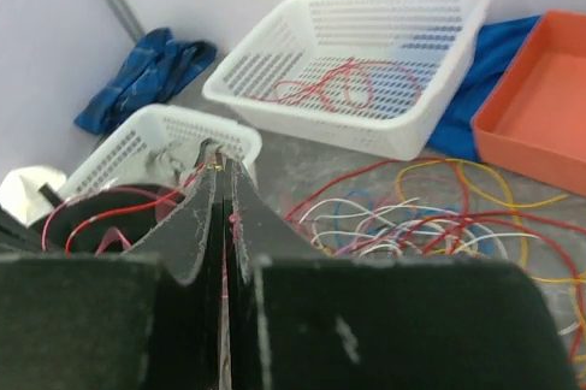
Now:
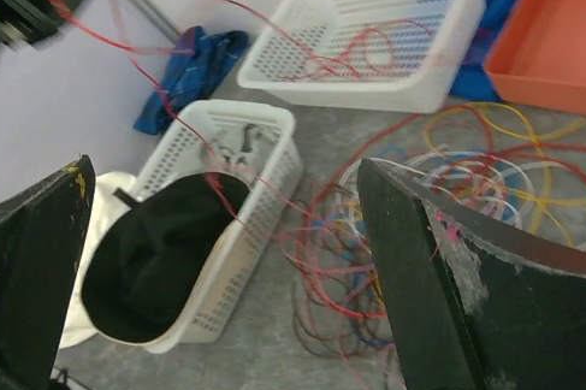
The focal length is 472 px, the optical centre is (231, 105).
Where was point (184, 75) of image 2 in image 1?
[142, 76]
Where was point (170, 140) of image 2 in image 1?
[115, 141]
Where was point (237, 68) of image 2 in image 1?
[203, 78]
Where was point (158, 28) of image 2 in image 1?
[121, 21]
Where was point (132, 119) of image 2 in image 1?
[75, 114]
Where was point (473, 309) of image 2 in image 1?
on the gripper
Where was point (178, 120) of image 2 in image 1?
[128, 123]
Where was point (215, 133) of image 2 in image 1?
[168, 143]
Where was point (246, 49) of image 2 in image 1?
[213, 62]
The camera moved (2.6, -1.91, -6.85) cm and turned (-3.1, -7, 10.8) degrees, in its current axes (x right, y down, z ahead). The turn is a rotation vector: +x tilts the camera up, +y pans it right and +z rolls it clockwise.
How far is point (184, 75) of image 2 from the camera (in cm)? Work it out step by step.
Same point in image 1: (142, 76)
Lens distortion: small
With the camera's turn undone = (142, 76) rotated by (3.1, 7, -10.8) degrees = (194, 63)
Disparity in y = 63 - 75 = -12 px
Pixels from centre = 63 - 105 = -42 px
Depth = (focal length * move down - pixels from centre * move ahead) / disparity = (472 * (-1.91) - (-42) * (-6.85)) / (-12) = (-901.52 - 287.7) / (-12) = -1189.22 / (-12) = 99.1 cm
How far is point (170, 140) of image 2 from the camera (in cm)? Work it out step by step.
Same point in image 1: (115, 141)
Lens distortion: small
With the camera's turn undone = (115, 141) rotated by (3.1, 7, -10.8) degrees = (181, 130)
Disparity in x = 181 - 170 = 11 px
Pixels from centre = 181 - 231 = -50 px
Depth = (focal length * move right - pixels from centre * move ahead) / disparity = (472 * 2.6 - (-50) * (-6.85)) / 11 = (1227.2 - 342.5) / 11 = 884.7 / 11 = 80.4 cm
